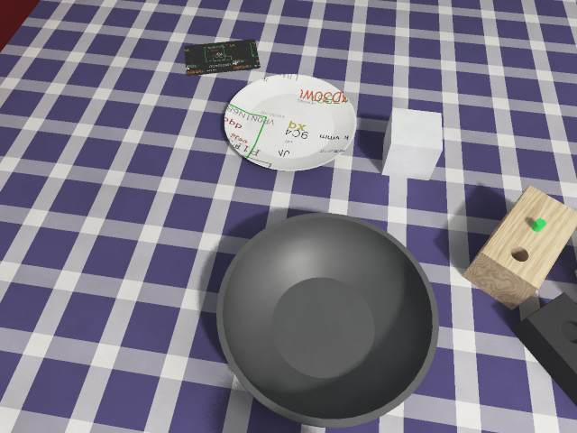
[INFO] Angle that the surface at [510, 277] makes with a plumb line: 1 degree
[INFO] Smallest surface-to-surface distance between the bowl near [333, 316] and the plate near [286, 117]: 2.9 inches
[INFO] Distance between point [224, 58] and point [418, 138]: 10.2 inches
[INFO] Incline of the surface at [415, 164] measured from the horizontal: 90 degrees
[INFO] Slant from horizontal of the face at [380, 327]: 27 degrees
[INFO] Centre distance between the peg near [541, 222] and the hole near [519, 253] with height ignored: 1.2 inches
